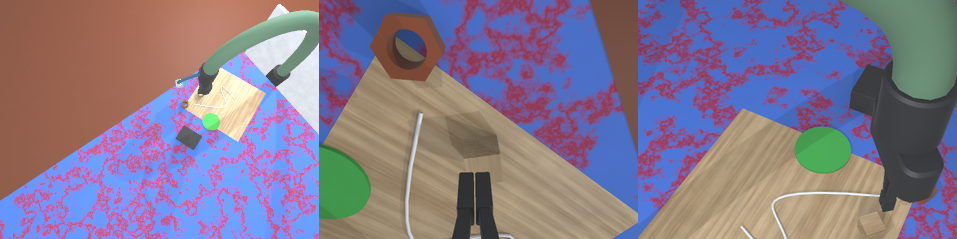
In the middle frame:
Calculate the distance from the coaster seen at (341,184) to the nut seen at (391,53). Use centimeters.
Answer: Somewhere around 13.9 centimetres.
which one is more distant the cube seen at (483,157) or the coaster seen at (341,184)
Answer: The more distant is the coaster.
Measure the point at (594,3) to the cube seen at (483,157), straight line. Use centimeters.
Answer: They're about 72.7 centimetres apart.
